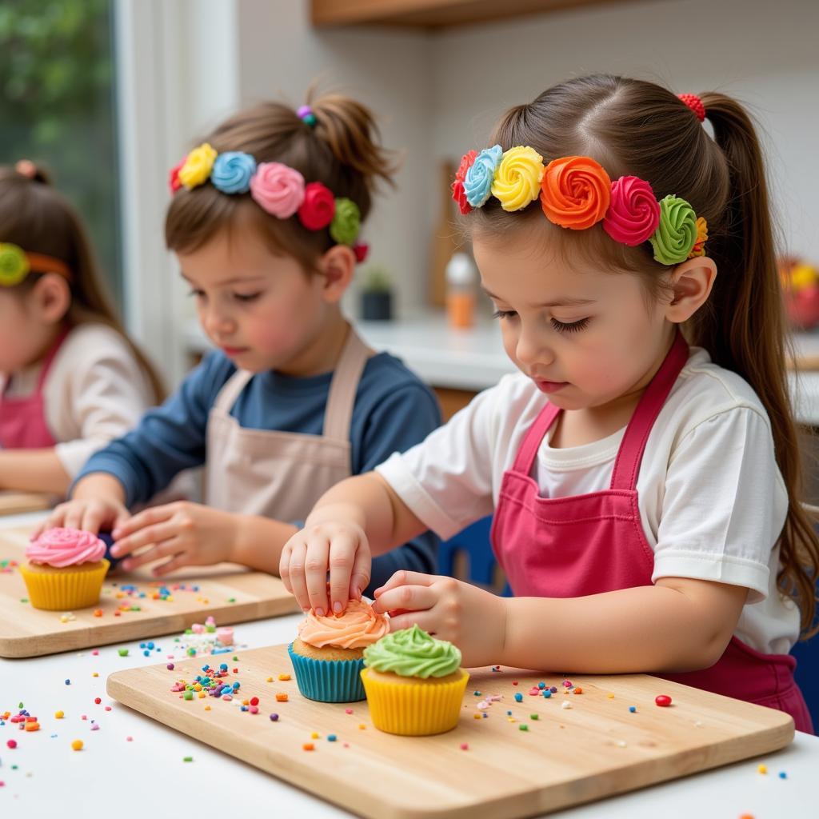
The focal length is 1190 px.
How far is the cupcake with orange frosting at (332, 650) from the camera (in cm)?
93.4
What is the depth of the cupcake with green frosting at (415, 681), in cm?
84.6
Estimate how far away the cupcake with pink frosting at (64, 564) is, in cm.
120.0
